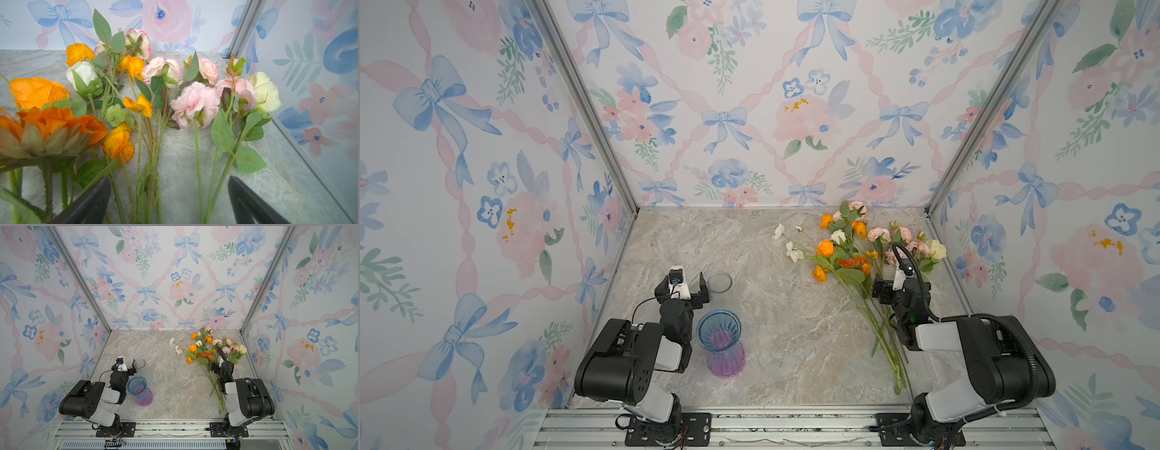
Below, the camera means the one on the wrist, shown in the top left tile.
**Question:** How far to the side of the end effector does the green stems at <154, 174> lie?
**Answer:** Left: 0.016 meters.

**Question:** How far forward along the approach axis does the green stems at <154, 174> sit relative to the gripper's fingertips?
**Answer:** 0.037 meters.

